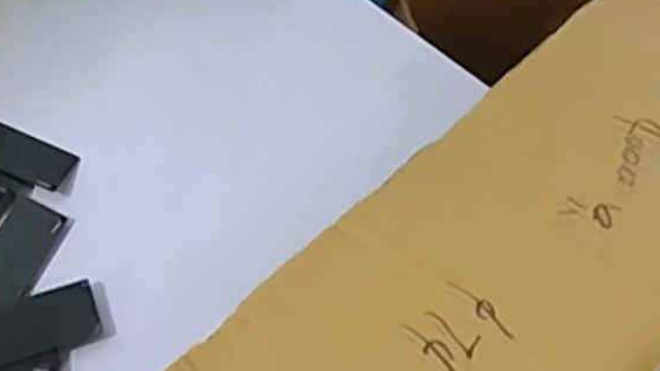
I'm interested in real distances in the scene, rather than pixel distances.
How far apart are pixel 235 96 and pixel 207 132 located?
31 mm

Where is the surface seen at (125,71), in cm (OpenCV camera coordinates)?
(-12.8, -7.1, 47.1)

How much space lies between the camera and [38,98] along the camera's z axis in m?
0.455

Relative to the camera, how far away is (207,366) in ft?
1.215

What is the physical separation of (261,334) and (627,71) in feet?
0.787

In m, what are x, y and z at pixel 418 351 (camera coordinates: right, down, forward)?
(0.036, 0.071, 0.354)

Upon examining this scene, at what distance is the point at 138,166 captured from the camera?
1.468 feet

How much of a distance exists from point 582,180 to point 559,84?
6.7 cm

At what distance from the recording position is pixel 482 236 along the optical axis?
0.385 m

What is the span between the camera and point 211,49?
485 mm

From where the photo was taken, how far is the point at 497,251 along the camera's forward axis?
0.379 metres

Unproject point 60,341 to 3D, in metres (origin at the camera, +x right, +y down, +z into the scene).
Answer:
(-0.138, 0.080, 0.389)

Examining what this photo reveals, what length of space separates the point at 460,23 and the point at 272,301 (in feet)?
1.759

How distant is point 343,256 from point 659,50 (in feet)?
0.685

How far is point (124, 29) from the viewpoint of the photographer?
1.578ft

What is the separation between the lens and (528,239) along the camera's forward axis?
0.381 m

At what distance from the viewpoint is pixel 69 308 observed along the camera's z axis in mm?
395

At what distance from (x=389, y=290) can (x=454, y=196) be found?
63mm
